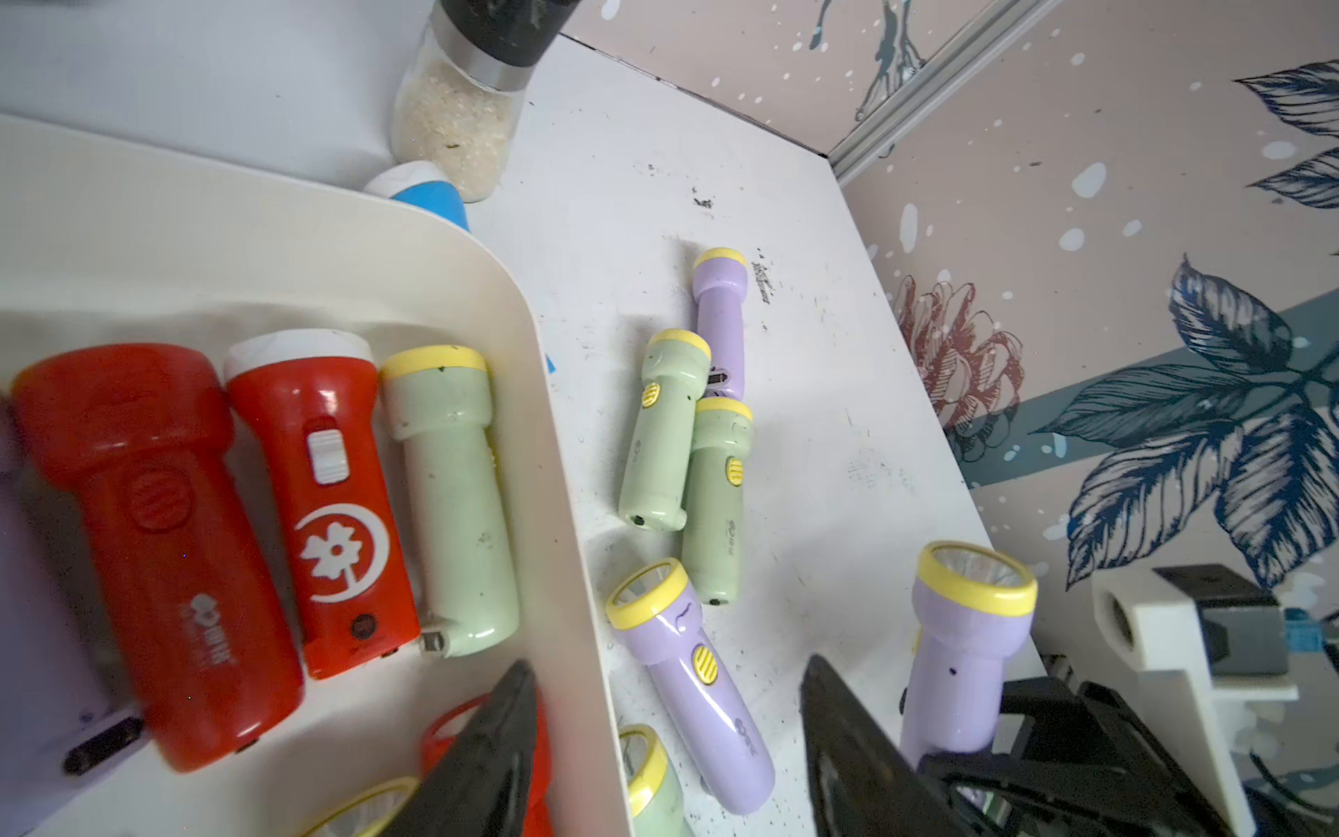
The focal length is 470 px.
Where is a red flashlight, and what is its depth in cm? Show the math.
Location: (300, 376)
Edges: (287, 330), (381, 655)
Size in pixels = √((381 - 287)² + (655 - 330)²) = 338 px
Real size ≈ 11.3 cm
Depth = focal length × real size / size in pixels = 470 × 11.3 / 338 = 15.7 cm
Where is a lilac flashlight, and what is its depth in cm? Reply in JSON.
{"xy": [653, 605], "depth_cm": 22.8}
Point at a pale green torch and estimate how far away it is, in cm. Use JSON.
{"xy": [434, 379], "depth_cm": 19.8}
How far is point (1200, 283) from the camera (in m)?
0.49
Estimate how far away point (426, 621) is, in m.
0.19
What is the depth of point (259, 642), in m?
0.15
